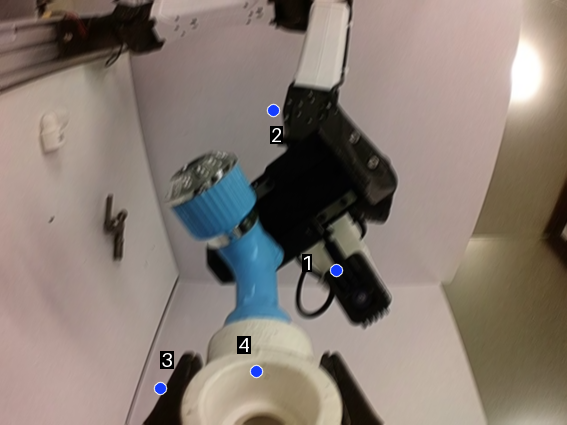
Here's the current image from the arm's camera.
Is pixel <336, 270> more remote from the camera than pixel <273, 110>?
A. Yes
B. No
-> B.
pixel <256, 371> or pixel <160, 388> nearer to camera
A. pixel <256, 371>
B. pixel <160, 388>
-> A.
